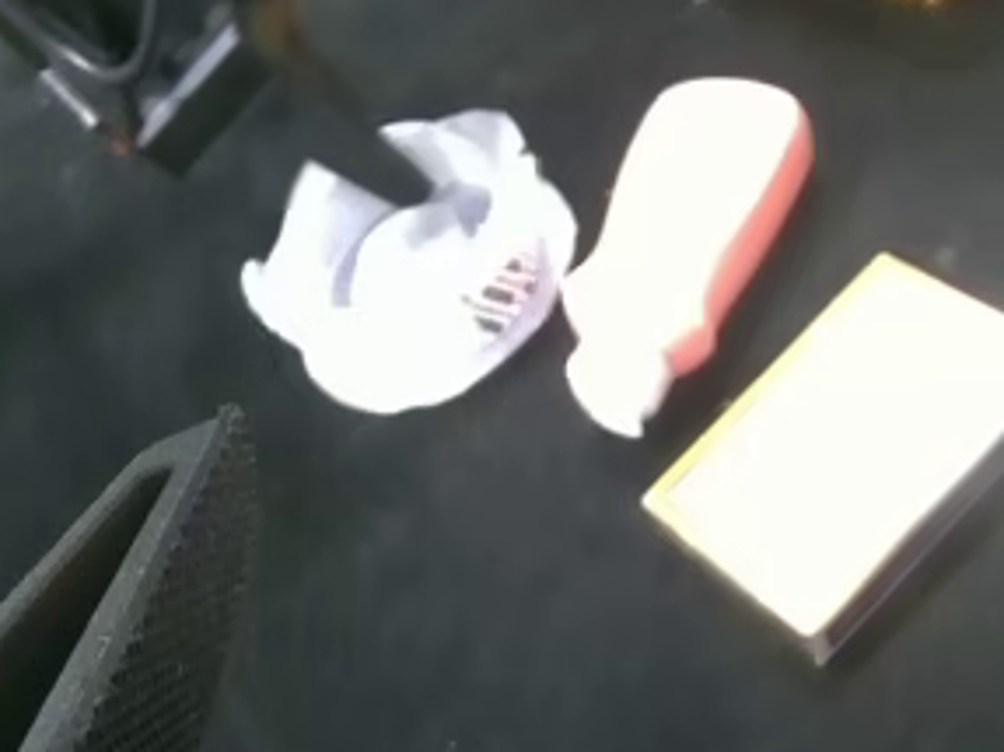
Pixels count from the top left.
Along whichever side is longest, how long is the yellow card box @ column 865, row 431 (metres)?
0.096m.
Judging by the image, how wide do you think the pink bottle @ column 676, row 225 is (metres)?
0.049m.
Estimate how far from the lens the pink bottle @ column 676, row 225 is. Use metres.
0.327m.
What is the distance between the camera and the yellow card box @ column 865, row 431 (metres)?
0.284m.
